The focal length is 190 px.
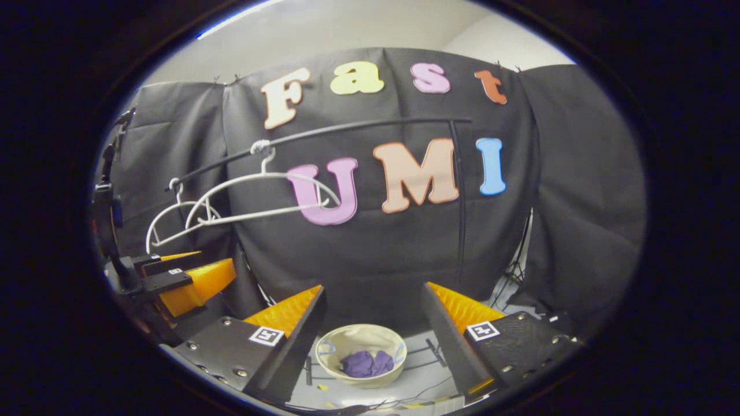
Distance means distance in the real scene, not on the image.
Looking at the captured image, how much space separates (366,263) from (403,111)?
768 mm

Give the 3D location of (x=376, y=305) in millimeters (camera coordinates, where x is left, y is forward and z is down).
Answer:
(-28, 864, 560)

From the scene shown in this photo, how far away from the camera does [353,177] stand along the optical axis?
2.328ft

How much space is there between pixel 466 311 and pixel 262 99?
1043 mm

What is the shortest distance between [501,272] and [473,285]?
10.95 inches

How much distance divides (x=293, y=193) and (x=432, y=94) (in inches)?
31.86

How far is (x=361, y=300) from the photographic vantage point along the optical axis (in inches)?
33.44

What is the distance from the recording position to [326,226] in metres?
0.76

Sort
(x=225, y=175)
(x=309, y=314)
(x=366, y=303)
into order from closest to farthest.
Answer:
(x=309, y=314), (x=225, y=175), (x=366, y=303)

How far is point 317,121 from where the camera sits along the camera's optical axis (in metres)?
0.66

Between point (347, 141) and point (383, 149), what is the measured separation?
0.15 m

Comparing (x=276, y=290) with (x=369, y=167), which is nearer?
(x=369, y=167)

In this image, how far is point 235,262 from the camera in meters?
0.66

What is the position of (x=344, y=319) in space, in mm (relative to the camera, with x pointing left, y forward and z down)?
(151, 878, 690)

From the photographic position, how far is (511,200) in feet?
2.48

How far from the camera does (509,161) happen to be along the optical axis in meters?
0.71

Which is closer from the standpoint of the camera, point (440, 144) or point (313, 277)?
point (440, 144)

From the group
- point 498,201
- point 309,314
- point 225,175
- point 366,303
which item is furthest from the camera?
point 366,303

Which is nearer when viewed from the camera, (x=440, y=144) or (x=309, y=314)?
(x=309, y=314)

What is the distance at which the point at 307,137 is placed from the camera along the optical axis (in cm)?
35.9

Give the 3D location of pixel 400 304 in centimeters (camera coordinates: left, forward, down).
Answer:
(-15.8, 87.1, 55.7)

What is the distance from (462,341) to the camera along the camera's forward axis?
0.201 ft

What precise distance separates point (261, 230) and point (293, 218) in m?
0.17
